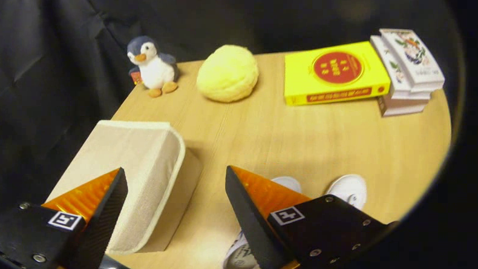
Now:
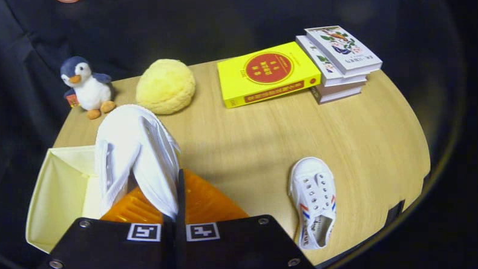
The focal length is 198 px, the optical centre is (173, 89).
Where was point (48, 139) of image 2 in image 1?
[108, 112]
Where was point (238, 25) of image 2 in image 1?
[308, 17]
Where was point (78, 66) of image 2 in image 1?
[144, 45]
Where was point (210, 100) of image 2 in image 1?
[271, 94]
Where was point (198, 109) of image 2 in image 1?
[257, 102]
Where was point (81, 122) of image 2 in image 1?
[142, 99]
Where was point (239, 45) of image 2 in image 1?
[308, 39]
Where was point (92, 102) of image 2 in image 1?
[155, 81]
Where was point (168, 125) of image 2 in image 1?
[223, 114]
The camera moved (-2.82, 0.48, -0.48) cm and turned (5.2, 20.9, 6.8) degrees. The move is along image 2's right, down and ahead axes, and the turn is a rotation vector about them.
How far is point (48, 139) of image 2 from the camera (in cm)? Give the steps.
Same point in image 1: (108, 112)
Lens distortion: too large to triangulate
Depth: about 88.5 cm
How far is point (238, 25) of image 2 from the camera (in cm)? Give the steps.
Same point in image 1: (308, 17)
Lens distortion: too large to triangulate
Depth: about 62.9 cm
